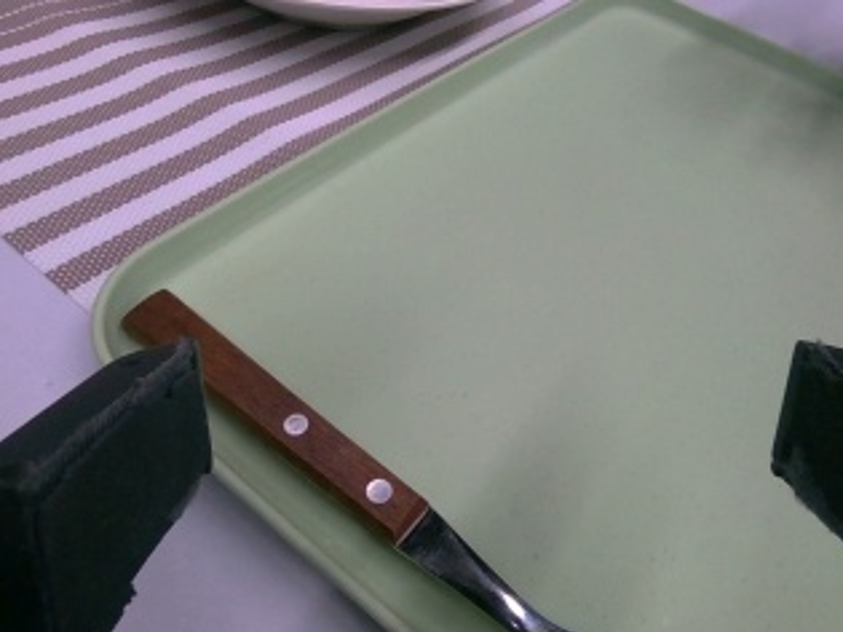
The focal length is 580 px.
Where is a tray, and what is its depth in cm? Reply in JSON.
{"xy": [536, 271], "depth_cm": 21.0}
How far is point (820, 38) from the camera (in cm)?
39.0
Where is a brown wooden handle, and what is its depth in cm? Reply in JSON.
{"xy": [161, 320], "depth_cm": 16.2}
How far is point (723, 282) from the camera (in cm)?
22.3
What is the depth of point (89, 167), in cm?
21.1
